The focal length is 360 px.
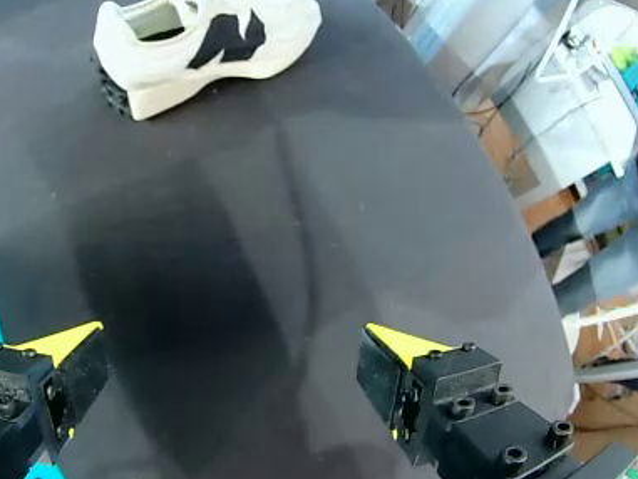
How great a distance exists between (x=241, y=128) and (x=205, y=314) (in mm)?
197

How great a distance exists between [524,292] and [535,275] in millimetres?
39

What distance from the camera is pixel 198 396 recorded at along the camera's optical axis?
0.282 metres

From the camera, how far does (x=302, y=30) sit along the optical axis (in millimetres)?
371

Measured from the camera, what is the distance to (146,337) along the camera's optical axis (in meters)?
0.278

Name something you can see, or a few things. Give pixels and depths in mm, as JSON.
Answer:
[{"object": "white shoe", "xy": [205, 36], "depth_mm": 280}]

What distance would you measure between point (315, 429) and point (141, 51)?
389 millimetres

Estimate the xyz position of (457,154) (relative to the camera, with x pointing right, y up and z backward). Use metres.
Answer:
(0.198, 0.109, -0.459)

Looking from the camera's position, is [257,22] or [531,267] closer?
[257,22]

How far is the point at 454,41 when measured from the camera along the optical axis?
70.1 cm

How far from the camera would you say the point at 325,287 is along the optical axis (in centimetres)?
34.7

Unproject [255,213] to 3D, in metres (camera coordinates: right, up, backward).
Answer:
(-0.062, 0.025, -0.341)

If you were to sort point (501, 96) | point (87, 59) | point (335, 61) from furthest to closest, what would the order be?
point (501, 96)
point (335, 61)
point (87, 59)

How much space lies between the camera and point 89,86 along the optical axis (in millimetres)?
310

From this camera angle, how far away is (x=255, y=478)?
0.279m

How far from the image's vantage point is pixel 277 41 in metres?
0.351

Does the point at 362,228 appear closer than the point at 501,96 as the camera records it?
Yes

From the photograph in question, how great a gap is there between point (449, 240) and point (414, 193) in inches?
2.84
